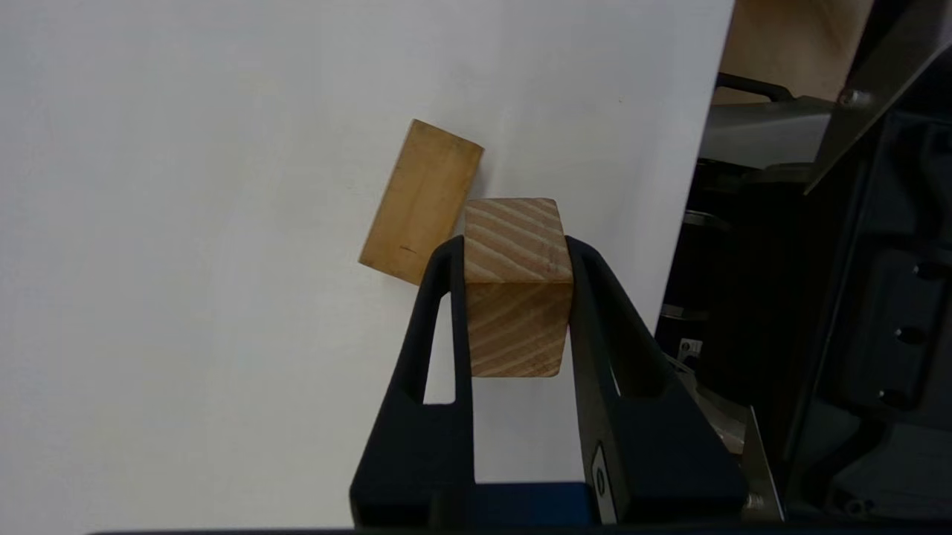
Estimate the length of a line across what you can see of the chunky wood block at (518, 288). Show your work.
Actual span ≈ 4.9 cm
Edge pixels: (516, 198), (521, 377)
Apparent span = √((521 − 516)² + (377 − 198)²) = 179 px
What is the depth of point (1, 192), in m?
0.206
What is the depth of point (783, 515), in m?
0.251
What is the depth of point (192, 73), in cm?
20.6
